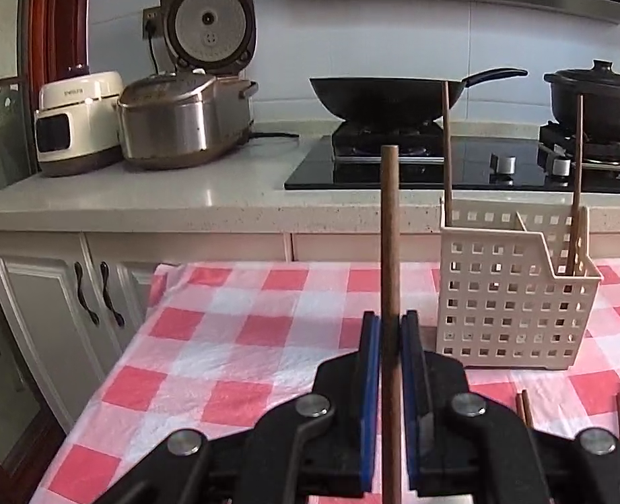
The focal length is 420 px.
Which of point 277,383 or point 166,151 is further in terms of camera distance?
point 166,151

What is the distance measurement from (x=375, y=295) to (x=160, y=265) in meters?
0.35

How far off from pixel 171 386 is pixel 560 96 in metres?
0.83

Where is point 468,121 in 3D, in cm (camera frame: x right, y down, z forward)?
(41.7, -35.0, 101.7)

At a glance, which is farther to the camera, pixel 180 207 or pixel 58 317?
pixel 58 317

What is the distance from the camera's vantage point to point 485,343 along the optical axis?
0.35 m

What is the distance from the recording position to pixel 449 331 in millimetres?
353

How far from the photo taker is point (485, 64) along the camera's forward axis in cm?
94.2

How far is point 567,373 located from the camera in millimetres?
333

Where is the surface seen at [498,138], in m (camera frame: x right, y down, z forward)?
(0.458, -0.280, 0.921)

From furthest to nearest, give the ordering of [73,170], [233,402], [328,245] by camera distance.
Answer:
1. [73,170]
2. [328,245]
3. [233,402]

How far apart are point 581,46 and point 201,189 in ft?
3.40

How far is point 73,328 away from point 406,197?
2.329ft

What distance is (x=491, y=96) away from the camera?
980mm

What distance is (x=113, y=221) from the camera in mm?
613

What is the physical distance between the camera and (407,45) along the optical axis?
957 millimetres

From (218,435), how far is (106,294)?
0.48m

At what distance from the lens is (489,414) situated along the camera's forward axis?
0.07m

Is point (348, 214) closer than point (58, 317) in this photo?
Yes

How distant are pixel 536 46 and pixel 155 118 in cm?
95.6

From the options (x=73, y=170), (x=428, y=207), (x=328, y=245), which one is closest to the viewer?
(x=428, y=207)

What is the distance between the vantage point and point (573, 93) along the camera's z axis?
642 mm

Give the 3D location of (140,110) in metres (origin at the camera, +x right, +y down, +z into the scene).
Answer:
(-0.342, -0.263, 0.735)
